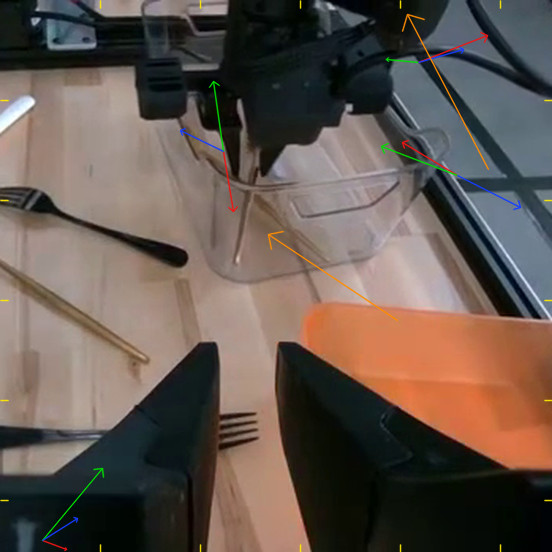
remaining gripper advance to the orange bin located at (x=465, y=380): 8 inches.
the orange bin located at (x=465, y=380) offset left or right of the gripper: 6 inches to the right.
